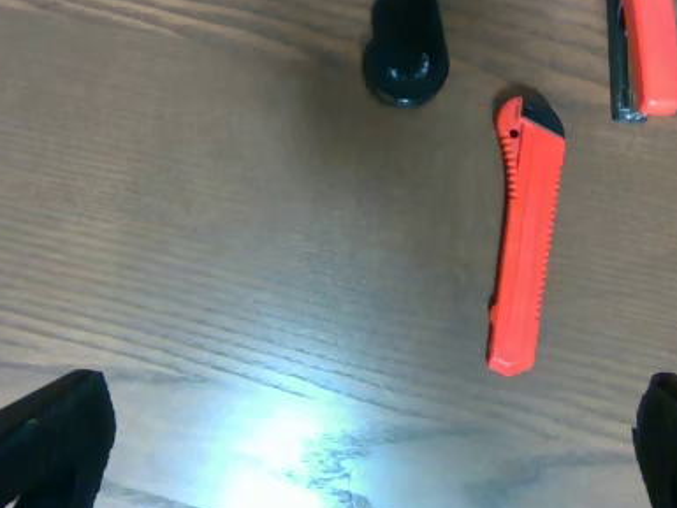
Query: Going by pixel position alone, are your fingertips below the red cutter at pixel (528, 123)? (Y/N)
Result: Y.
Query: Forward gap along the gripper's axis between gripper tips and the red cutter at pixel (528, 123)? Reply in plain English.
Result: Roughly 22.3 cm ahead of the tips.
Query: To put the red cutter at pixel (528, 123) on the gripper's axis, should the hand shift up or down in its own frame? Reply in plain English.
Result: It's down in the gripper's frame.
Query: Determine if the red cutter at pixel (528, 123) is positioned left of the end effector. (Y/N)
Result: N.
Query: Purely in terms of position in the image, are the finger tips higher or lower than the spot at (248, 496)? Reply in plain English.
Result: In the image, the finger tips appear higher than the spot at (248, 496).
